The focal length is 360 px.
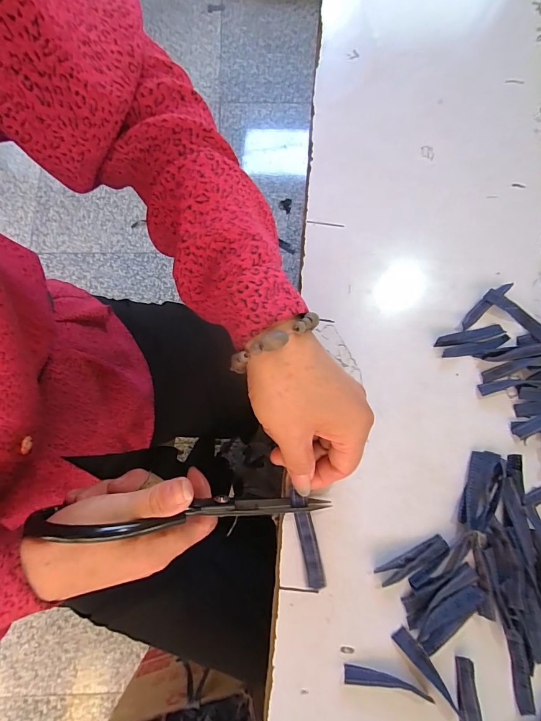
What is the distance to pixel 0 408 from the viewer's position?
223mm

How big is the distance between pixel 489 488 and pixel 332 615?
14.7 cm

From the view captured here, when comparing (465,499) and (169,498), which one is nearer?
(169,498)

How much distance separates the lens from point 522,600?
0.784ft

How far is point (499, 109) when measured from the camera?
35.0 centimetres

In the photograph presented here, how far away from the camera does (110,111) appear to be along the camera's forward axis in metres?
0.20

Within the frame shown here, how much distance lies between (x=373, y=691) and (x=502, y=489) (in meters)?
0.17

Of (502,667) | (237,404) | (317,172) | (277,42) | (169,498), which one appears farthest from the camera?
(277,42)

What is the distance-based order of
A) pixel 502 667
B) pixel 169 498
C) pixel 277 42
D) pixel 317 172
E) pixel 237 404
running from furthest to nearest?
1. pixel 277 42
2. pixel 237 404
3. pixel 317 172
4. pixel 502 667
5. pixel 169 498

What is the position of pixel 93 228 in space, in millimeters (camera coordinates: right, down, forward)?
(-581, -434, 1182)

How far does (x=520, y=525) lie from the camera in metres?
0.26

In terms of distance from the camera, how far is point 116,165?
9.27 inches

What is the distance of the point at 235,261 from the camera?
0.659 ft

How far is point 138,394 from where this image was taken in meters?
0.44

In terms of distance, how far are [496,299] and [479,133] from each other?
0.17 meters

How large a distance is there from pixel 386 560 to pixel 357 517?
0.03m

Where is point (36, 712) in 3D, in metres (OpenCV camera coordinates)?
(-0.570, 0.857, 0.876)

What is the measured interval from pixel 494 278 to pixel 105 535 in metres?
0.35

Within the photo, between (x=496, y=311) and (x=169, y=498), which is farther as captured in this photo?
(x=496, y=311)

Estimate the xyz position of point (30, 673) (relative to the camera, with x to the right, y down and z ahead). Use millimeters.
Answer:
(-597, 778, 892)

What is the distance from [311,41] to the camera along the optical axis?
54.30 inches

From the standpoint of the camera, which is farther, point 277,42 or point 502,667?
point 277,42

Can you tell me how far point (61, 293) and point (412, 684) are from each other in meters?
0.48
